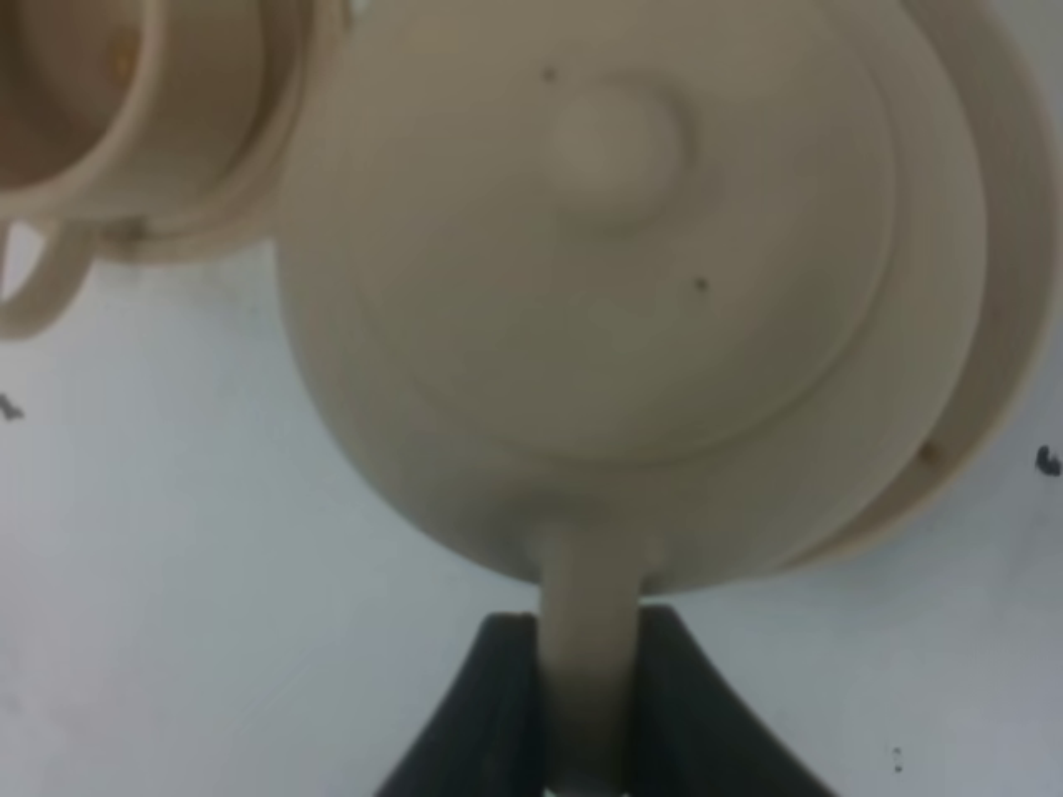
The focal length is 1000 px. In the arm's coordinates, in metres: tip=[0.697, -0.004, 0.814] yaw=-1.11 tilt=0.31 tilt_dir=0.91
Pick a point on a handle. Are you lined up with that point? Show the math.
Handle: pixel (30, 311)
Where the gripper would land: (568, 661)
Offset right in the image ≈ -0.088 m
Offset up in the image ≈ 0.041 m
Image right, in the arm's axes = (cos(yaw), sin(yaw)) = (cos(-1.11), sin(-1.11)) = (0.445, -0.896)
Image up, in the arm's axes = (-sin(yaw), cos(yaw)) = (0.896, 0.445)
Move = offset right × image right + offset up × image up = -0.088 × (0.445, -0.896) + 0.041 × (0.896, 0.445) = (-0.002, 0.097) m
Goal = tip + move = (0.697, -0.004) + (-0.002, 0.097) = (0.695, 0.093) m
Length of the move = √((-0.002)² + 0.097²) = 0.097 m
Lined up (within 0.02 m)? 0.097 ≥ 0.02, so no
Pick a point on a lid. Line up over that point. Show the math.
Lid: pixel (600, 241)
Where the gripper would land: (568, 661)
Offset right in the image ≈ 0.003 m
Offset up in the image ≈ 0.050 m
Image right, in the arm's axes = (cos(yaw), sin(yaw)) = (cos(-1.11), sin(-1.11)) = (0.445, -0.896)
Image up, in the arm's axes = (-sin(yaw), cos(yaw)) = (0.896, 0.445)
Move = offset right × image right + offset up × image up = 0.003 × (0.445, -0.896) + 0.050 × (0.896, 0.445) = (0.046, 0.020) m
Goal = tip + move = (0.697, -0.004) + (0.046, 0.020) = (0.743, 0.016) m
Length of the move = √(0.046² + 0.020²) = 0.050 m
Lined up before the move (within 0.02 m)? 0.050 ≥ 0.02, so no
